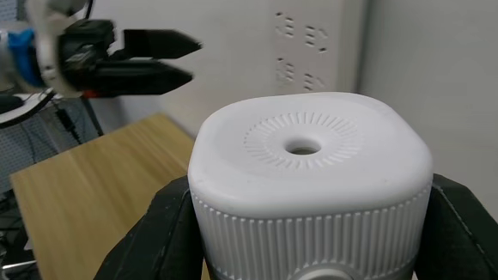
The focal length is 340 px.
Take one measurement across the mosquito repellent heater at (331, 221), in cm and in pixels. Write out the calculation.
Real size ≈ 4.9 cm
Endpoints: (197, 221), (423, 221)
Size in pixels = 423 - 197 = 226 px
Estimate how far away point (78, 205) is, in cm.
48.2
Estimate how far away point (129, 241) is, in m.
0.065
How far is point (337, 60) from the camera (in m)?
0.213
